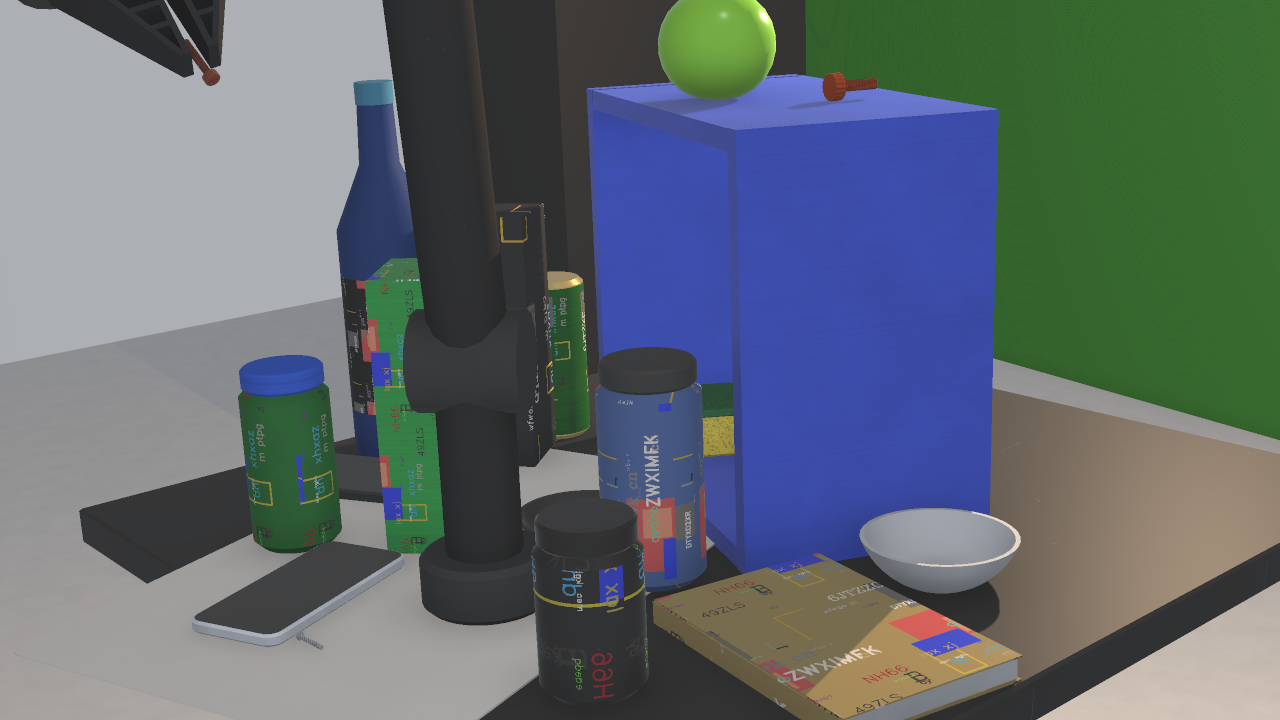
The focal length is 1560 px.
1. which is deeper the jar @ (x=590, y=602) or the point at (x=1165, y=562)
The point at (x=1165, y=562), it's more distant.
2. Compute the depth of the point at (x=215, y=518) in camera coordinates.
Maybe 1.16 metres.
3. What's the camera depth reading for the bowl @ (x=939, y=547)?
Estimated at 1.03 metres.
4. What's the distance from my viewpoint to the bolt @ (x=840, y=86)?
Somewhere near 1.07 metres.
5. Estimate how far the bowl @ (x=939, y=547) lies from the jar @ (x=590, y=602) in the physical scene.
Looks like 0.30 metres.
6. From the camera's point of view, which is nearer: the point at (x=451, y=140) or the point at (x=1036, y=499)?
Pretty sure it's the point at (x=451, y=140).
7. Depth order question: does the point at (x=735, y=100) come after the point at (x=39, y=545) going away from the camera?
no
